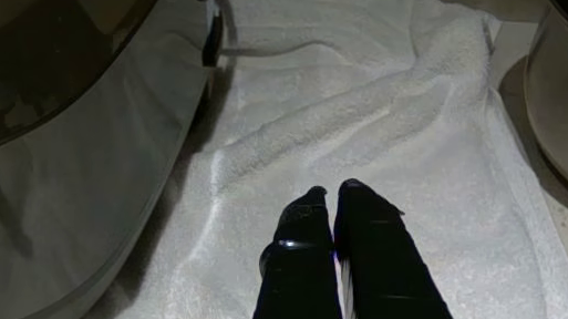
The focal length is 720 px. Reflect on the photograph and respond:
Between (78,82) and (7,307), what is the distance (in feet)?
0.33

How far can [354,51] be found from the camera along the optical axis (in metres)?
0.57

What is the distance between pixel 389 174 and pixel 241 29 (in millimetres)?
195

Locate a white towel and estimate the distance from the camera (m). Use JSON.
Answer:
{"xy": [371, 117], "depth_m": 0.516}

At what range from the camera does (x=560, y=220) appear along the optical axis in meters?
0.45

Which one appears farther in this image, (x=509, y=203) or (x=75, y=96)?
(x=509, y=203)

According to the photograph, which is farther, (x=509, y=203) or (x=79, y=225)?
(x=509, y=203)

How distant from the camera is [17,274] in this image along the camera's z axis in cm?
28.9

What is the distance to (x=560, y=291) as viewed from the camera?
15.78 inches

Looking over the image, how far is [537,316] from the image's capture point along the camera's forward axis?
0.38m

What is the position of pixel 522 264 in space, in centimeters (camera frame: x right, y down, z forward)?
(13.7, 6.1, 40.7)

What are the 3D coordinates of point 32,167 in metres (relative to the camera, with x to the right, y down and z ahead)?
(-0.096, 0.004, 0.272)

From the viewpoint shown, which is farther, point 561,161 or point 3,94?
point 561,161

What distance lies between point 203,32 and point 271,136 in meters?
0.09

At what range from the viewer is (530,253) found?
0.41m

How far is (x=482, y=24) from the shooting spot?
0.54 m

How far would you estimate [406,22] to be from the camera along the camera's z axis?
0.61 m

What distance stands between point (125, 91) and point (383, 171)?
21.3 centimetres
